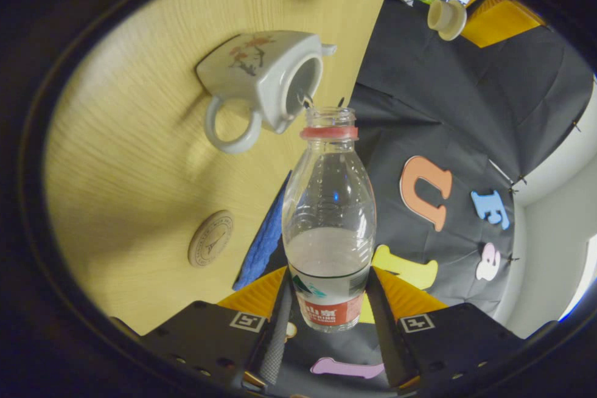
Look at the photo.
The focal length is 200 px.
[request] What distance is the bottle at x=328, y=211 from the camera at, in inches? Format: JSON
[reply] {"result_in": 3.8}
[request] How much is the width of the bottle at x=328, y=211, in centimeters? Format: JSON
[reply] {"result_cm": 5.0}
